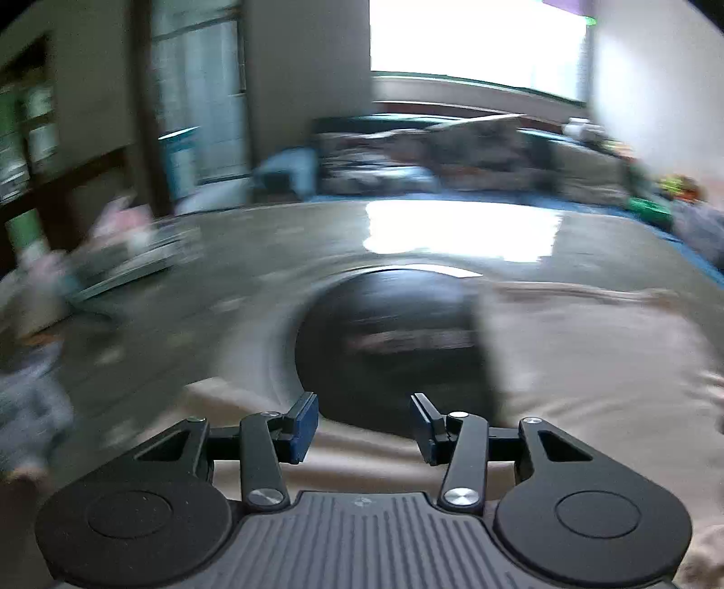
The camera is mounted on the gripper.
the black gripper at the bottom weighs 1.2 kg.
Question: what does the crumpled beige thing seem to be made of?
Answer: it looks like it's made of fabric.

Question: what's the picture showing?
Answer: it's a blurry indoor view past a black gripper, with a grey surface holding a beige cloth and a dark round shape, and a sofa and window behind.

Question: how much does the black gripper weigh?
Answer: 1.2 kg

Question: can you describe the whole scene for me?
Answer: a black two-part gripper is in front of a grey surface with a round black shape and some crumpled beige cloth on it. behind that there's a blue sofa with cushions under a bright window. blurry clutter sits along the left and right sides.

Question: what depth is the point at 588,363 at
A rough figure will do. Write numbers in words.
Answer: Nine inches.

